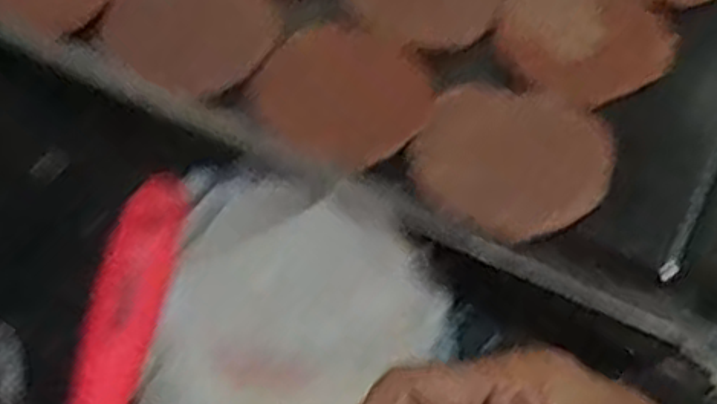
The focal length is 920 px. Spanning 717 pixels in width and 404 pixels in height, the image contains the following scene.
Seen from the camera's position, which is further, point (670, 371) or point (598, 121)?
point (598, 121)

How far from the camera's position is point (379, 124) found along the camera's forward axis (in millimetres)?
566

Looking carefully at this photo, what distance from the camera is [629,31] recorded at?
598 millimetres

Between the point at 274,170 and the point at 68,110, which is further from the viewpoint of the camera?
the point at 68,110

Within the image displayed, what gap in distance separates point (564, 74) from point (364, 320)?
0.208m

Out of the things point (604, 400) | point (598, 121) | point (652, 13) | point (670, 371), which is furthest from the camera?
point (652, 13)

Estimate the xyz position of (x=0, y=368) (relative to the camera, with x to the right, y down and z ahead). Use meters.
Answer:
(-0.183, 0.085, 0.475)

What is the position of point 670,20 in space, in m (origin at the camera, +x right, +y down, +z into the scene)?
(0.211, -0.122, 0.615)

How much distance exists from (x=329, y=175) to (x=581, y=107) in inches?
6.48

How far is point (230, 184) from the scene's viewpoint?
20.20 inches

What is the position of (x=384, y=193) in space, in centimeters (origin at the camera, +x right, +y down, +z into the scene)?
(1.4, -0.5, 50.6)

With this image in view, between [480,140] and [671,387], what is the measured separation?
0.572ft

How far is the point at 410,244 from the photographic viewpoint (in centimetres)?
50.2

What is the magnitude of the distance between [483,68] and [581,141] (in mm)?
88

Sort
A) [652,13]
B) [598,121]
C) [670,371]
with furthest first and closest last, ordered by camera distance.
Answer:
[652,13] → [598,121] → [670,371]

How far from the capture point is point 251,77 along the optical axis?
1.882ft

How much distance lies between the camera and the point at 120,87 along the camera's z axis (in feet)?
1.731

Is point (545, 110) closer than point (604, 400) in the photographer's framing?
No

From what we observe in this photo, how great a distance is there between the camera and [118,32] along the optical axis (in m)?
0.597

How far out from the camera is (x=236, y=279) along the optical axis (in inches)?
19.29

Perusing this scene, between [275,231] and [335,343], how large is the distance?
0.068m

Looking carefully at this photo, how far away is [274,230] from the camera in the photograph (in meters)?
0.499

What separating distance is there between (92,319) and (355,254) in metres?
0.198
